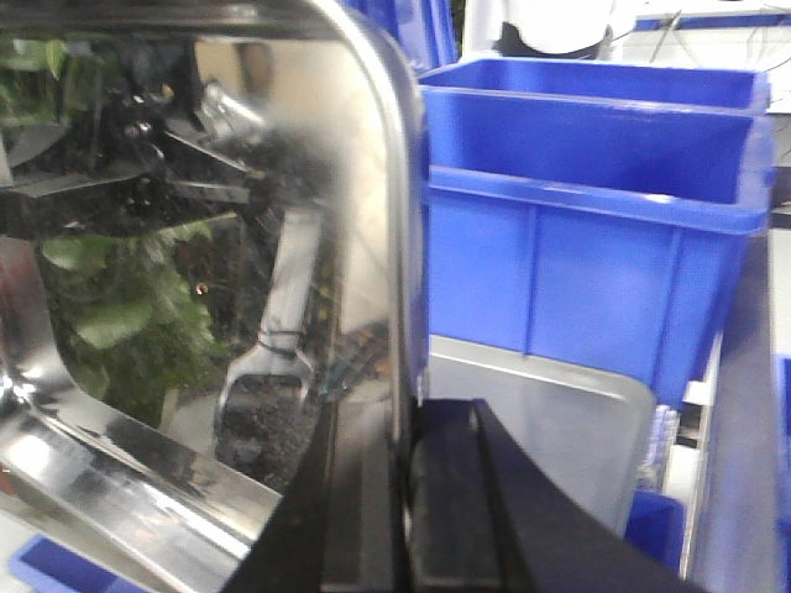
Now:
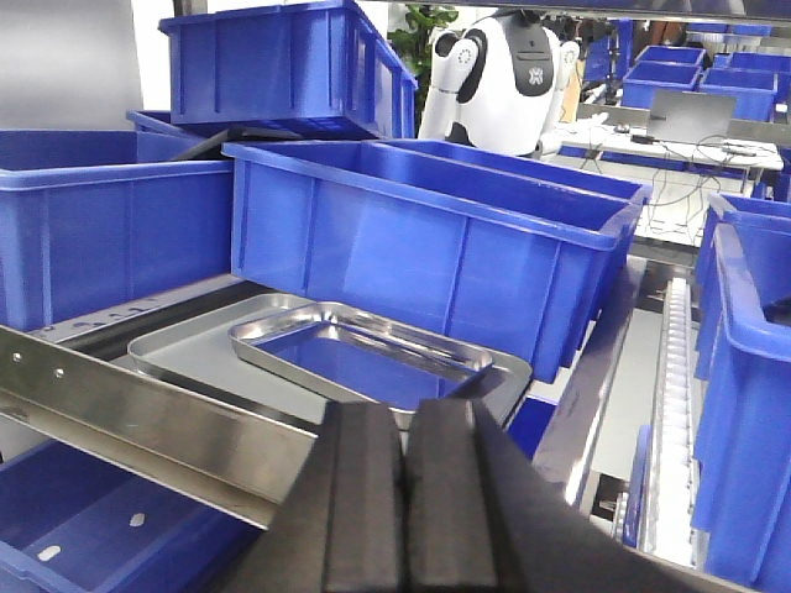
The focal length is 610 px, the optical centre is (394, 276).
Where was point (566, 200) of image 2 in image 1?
[664, 123]
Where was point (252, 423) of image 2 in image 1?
out of view
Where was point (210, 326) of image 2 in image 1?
hidden
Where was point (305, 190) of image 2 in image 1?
hidden
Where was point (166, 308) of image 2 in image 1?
hidden
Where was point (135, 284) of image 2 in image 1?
hidden
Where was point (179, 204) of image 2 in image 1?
hidden
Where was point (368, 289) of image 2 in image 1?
hidden
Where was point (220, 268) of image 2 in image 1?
hidden
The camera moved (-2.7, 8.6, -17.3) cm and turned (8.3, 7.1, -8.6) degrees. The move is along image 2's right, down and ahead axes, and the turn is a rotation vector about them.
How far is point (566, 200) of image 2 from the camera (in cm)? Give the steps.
Same point in image 1: (664, 123)
Lens distortion: small
Corrected for the turn = (664, 123) rotated by (-8.3, -7.1, 8.6) degrees = (585, 252)
Disparity in y = 252 - 200 = 52 px
Pixels from centre = 252 - 276 = -24 px
Depth = (focal length * move down - pixels from centre * move ahead) / disparity = (610 * 8.6 - (-24) * (-17.3)) / 52 = (5246 - 415.2) / 52 = 4830.8 / 52 = 92.9 cm
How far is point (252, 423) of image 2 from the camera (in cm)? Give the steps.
Same point in image 1: out of view, so can't triangulate
Depth: about 42.6 cm
